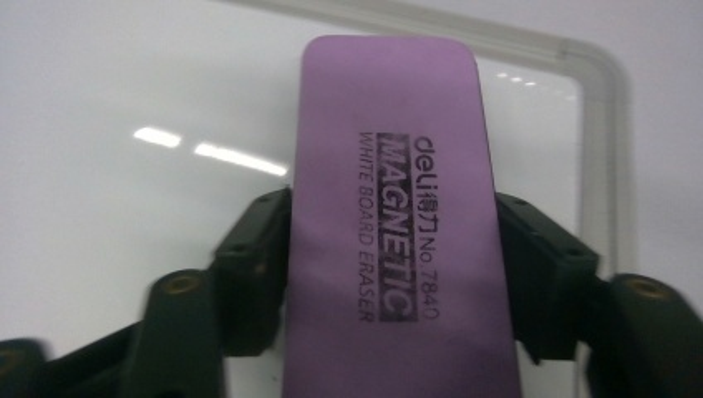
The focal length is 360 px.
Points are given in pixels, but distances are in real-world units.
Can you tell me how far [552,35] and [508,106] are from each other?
4.2cm

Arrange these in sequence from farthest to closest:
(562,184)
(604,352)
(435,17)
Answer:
(435,17) → (562,184) → (604,352)

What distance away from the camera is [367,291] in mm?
74

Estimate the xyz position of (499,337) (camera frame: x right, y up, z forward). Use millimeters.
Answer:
(31, -29, 74)

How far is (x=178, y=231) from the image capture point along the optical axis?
11.4 centimetres

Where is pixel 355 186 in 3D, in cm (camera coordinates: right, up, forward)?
(0.1, 0.3, 7.9)

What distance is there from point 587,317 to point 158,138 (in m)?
0.131

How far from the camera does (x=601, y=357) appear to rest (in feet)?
0.202

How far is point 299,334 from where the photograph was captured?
7.2cm

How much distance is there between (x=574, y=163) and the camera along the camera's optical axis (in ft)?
0.420

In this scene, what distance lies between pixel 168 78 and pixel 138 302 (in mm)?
79

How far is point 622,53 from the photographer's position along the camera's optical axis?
0.502 feet

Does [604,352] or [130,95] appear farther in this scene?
[130,95]

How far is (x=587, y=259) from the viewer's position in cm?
6.3

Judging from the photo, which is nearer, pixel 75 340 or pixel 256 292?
pixel 256 292

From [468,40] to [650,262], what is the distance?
0.104 metres

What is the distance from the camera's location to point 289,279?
0.076 m
